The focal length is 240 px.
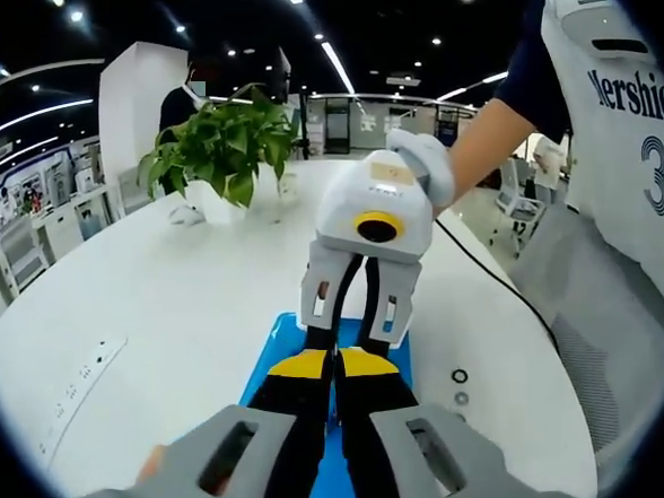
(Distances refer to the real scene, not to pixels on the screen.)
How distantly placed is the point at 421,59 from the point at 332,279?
5034 mm

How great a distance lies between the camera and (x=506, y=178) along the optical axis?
5.713 ft

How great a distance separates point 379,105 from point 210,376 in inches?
240.97

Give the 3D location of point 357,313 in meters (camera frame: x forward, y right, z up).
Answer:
(0.300, 0.033, -0.083)

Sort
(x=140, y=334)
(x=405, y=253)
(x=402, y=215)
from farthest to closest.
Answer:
(x=140, y=334), (x=405, y=253), (x=402, y=215)

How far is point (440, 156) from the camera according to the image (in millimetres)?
142

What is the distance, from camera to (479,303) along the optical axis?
0.300 metres

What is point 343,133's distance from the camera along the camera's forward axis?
5310 mm

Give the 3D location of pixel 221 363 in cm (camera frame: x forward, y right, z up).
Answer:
(22.1, -12.1, -12.7)

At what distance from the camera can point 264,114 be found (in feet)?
1.559

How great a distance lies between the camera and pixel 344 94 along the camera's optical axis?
4.946m

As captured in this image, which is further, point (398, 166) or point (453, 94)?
point (453, 94)

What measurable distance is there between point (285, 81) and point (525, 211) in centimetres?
233.8

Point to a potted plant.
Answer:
(230, 153)

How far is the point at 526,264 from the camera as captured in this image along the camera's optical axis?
319 mm

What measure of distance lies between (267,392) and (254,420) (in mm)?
19

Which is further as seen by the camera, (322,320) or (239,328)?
(239,328)

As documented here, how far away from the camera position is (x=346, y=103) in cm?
497.8
